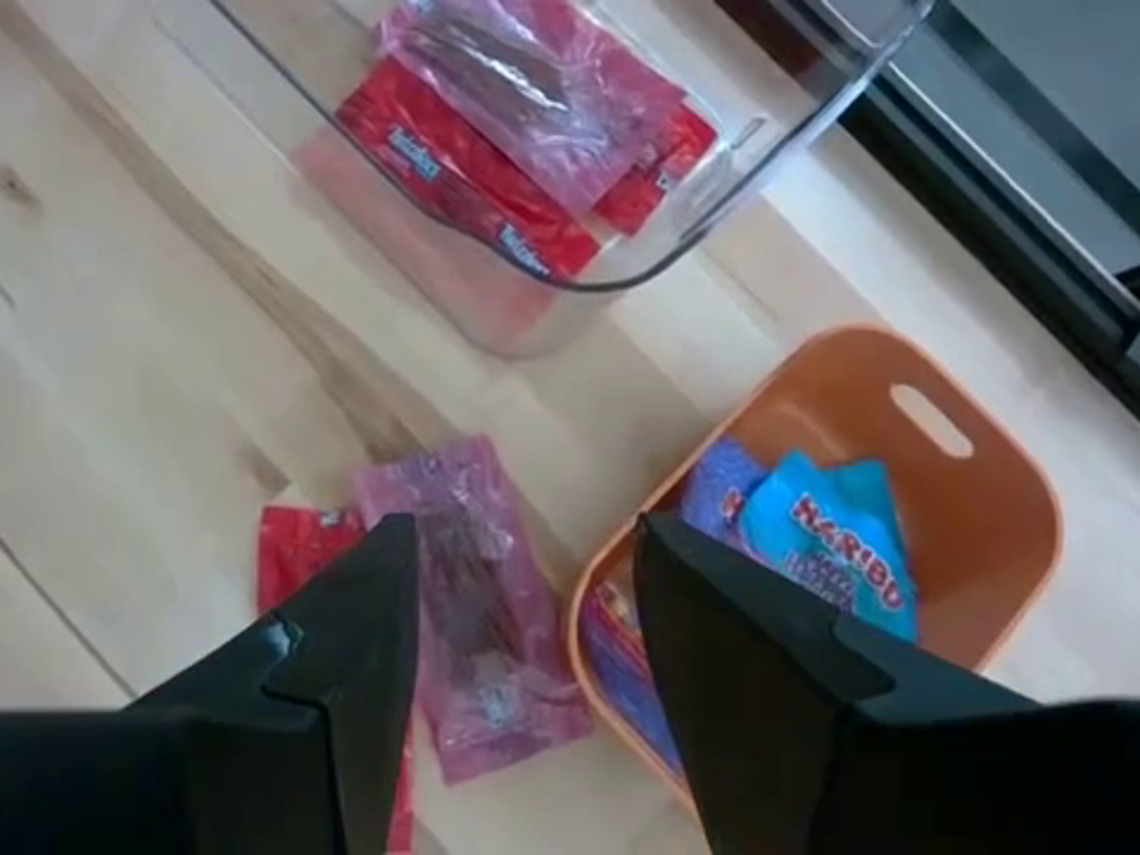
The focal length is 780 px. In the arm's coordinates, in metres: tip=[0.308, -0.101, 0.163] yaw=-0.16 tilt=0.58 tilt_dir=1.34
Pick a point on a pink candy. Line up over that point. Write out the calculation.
Pink candy: at (478, 606)
Spot straight below the gripper: (480, 580)
Offset right in the picture ≈ -0.002 m
Offset up in the picture ≈ -0.009 m
Picture right, in the arm's axes = (cos(yaw), sin(yaw)) = (cos(-0.16), sin(-0.16)) = (0.987, -0.159)
Picture up, in the arm's axes = (-sin(yaw), cos(yaw)) = (0.159, 0.987)
Move = offset right · picture right + offset up · picture up = -0.002 · (0.987, -0.159) + (-0.009) · (0.159, 0.987) = (-0.003, -0.009) m
Goal = tip + move = (0.308, -0.101) + (-0.003, -0.009) = (0.305, -0.110) m
Length of the move = √((-0.003)² + (-0.009)²) = 0.009 m
Lined up before the move (within 0.02 m)? 0.009 < 0.02, so yes
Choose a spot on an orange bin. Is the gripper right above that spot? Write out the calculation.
Orange bin: at (953, 597)
Spot straight below the gripper: (480, 580)
Offset right in the picture ≈ 0.159 m
Offset up in the picture ≈ -0.006 m
Picture right, in the arm's axes = (cos(yaw), sin(yaw)) = (cos(-0.16), sin(-0.16)) = (0.987, -0.159)
Picture up, in the arm's axes = (-sin(yaw), cos(yaw)) = (0.159, 0.987)
Move = offset right · picture right + offset up · picture up = 0.159 · (0.987, -0.159) + (-0.006) · (0.159, 0.987) = (0.156, -0.031) m
Goal = tip + move = (0.308, -0.101) + (0.156, -0.031) = (0.464, -0.132) m
Length of the move = √(0.156² + (-0.031)²) = 0.159 m
Lined up (within 0.02 m)? 0.159 ≥ 0.02, so no
